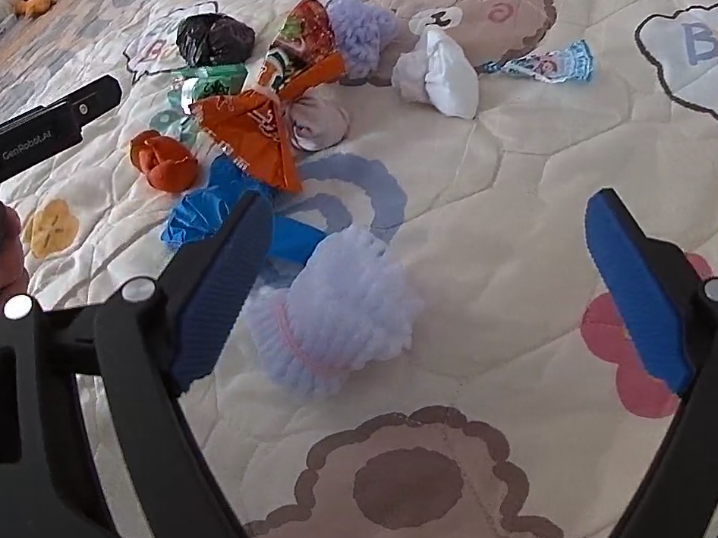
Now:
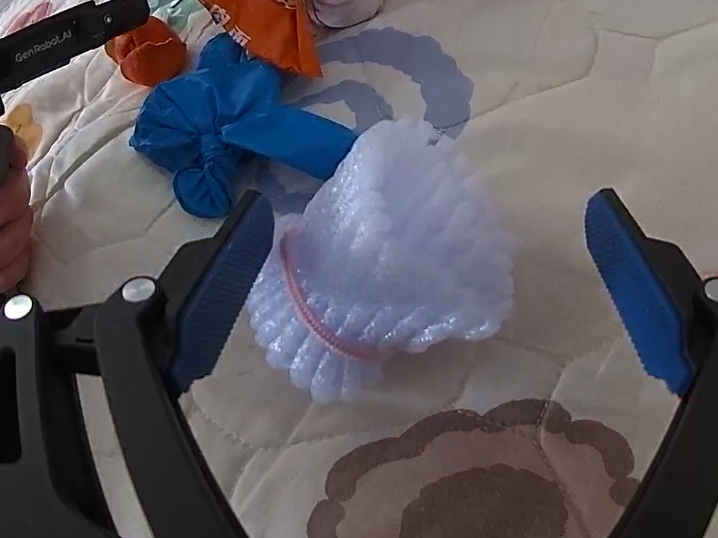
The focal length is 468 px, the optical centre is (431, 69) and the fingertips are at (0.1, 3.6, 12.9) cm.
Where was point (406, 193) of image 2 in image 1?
[347, 273]
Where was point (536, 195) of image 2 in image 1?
[445, 273]
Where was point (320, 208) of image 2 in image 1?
[300, 283]
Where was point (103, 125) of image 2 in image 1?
[135, 222]
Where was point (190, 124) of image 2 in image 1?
[209, 228]
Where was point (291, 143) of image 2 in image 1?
[281, 242]
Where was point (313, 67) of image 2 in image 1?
[295, 185]
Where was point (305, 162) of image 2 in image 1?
[291, 254]
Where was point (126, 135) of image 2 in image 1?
[156, 232]
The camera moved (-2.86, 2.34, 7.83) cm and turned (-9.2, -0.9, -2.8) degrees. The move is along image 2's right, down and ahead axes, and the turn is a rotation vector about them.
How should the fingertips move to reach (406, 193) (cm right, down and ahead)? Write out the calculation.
In image 1: (347, 273)
Lens distortion: too large to triangulate
Depth by eye ≈ 10.2 cm
Right of the camera = (x − centre x) × depth / focal length = (406 − 431) × 10.2 / 468 = -0.5 cm
Down from the camera = (y − centre y) × depth / focal length = (193 − 69) × 10.2 / 468 = 2.7 cm
Offset = (right, down, depth) − fingertips = (-0.5, 2.7, 10.2) − (0.1, 3.6, 12.9) = (-0.6, -0.9, -2.7) cm
Is that point where the fingertips would close? maybe
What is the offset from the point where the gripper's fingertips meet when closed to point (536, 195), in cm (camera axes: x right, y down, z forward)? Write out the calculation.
In image 1: (445, 273)
Lens distortion: small
With the camera's turn undone = (445, 273) rotated by (9.2, 0.9, 2.8) degrees = (444, 189)
Parallax in x = 444 − 536 = -92 px
Pixels from centre = 444 − 431 = 13 px
Depth = (focal length × move right − pixels from centre × move ahead) / parallax = (468 × (-2.86) − 13 × 7.83) / (-92) = (-1338.48 − 101.79) / (-92) = -1440.27 / (-92) = 15.7 cm
Right of the camera ≈ 3.7 cm
Down from the camera ≈ 4.4 cm
Offset = (right, down, depth) − fingertips = (3.7, 4.4, 15.7) − (0.1, 3.6, 12.9) = (3.6, 0.8, 2.8) cm
Is that point where the fingertips would close? no
